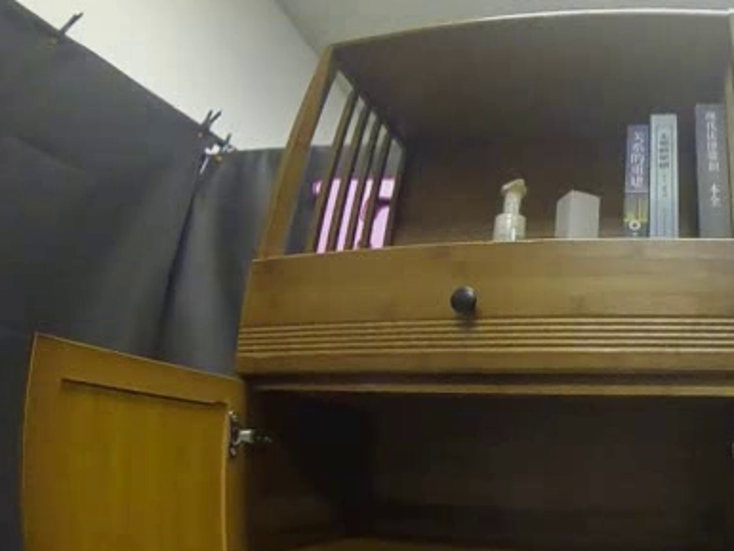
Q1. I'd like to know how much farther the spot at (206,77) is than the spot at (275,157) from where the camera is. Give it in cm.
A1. 39.6

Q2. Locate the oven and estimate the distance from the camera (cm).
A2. oven not visible

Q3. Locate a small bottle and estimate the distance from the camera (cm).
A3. (509,214), 89.4 centimeters

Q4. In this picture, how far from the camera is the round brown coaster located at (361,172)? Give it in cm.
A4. can't see any round brown coaster

